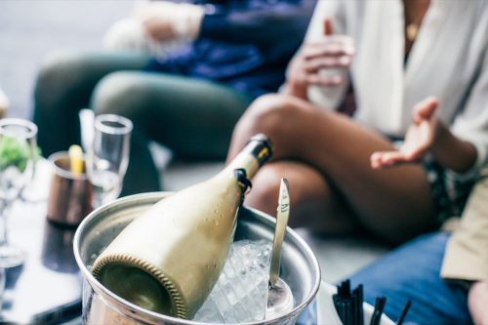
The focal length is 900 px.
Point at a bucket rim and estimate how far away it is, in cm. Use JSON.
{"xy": [175, 320], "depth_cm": 73.1}
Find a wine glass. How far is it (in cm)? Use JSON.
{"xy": [108, 157], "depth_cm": 124.5}
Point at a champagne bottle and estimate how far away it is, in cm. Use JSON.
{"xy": [181, 240], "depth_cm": 82.2}
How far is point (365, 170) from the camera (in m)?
1.302
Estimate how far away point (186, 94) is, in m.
1.672
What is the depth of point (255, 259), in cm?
89.8
